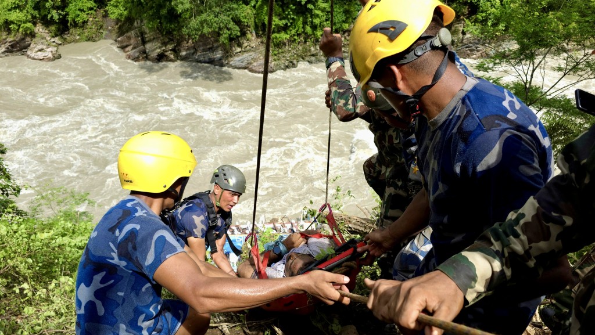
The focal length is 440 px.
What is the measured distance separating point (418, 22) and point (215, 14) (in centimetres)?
1954

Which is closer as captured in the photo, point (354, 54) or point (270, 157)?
point (354, 54)

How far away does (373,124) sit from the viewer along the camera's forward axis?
13.3 feet

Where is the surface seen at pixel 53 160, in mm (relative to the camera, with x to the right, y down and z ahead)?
(-8021, -229, 14578)

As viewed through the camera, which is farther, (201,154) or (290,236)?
(201,154)

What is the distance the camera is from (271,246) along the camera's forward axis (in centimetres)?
512

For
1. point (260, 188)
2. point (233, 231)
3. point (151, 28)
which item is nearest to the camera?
point (233, 231)

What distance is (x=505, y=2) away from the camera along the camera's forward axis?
18844 millimetres

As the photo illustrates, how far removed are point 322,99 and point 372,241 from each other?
49.0 feet

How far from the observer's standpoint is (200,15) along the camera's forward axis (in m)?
20.0

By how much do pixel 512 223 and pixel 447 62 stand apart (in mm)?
896

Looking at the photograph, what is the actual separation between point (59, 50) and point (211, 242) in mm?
21722

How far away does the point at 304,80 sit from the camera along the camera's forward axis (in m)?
20.6

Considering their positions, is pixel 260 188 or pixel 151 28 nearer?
pixel 260 188

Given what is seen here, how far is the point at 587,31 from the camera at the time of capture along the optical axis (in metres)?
10.0

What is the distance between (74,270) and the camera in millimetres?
5086

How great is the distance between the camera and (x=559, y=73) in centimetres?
1777

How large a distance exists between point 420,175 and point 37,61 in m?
23.1

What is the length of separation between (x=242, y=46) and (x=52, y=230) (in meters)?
17.7

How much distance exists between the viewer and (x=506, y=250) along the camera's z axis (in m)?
1.56

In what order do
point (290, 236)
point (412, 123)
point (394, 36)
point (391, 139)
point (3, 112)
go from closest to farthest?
point (394, 36) → point (412, 123) → point (391, 139) → point (290, 236) → point (3, 112)

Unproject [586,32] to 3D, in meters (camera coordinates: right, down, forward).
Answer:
(6.56, -3.07, 10.07)

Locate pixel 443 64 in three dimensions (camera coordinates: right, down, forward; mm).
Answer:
(690, -490, 2105)
